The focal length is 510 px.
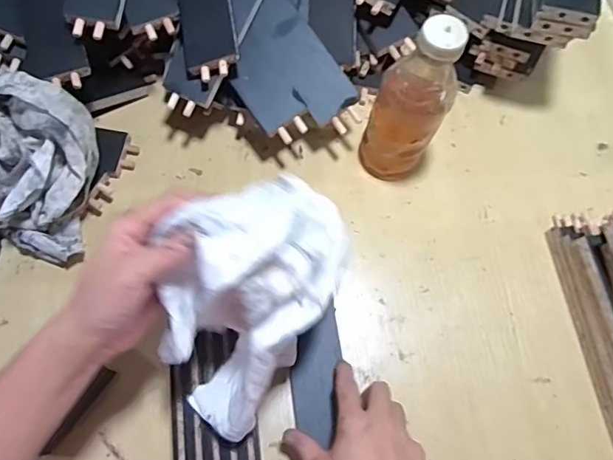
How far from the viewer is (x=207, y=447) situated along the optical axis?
1.467 ft

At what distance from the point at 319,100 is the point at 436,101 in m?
0.13

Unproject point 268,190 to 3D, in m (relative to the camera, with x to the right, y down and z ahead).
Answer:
(-0.027, -0.028, 0.352)

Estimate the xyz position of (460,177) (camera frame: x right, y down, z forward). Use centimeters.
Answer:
(18.0, -6.2, 61.6)

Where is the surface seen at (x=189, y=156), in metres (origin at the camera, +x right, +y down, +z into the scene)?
(-0.142, -0.088, 0.604)

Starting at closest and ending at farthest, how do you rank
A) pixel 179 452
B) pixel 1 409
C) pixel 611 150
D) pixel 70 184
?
pixel 1 409 < pixel 179 452 < pixel 70 184 < pixel 611 150

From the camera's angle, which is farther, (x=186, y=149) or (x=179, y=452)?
(x=186, y=149)

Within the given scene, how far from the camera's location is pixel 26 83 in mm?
487

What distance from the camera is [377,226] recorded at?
1.933ft

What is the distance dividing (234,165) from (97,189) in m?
0.16

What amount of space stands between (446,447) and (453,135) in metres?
0.35

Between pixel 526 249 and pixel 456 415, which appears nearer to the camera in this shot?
pixel 456 415

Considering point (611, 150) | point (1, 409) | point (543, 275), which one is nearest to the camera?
point (1, 409)

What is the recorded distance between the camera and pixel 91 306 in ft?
1.05

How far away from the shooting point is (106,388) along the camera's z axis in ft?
1.66

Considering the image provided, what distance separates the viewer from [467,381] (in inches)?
21.13

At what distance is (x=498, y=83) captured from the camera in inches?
26.13

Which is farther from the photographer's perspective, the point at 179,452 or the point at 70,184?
the point at 70,184

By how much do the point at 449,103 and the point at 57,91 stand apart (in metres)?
0.38

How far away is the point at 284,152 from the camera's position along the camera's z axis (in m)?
0.61

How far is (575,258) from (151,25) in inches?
19.77

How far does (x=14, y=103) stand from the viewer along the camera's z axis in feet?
1.71

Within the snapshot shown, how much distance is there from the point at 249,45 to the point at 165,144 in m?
0.16
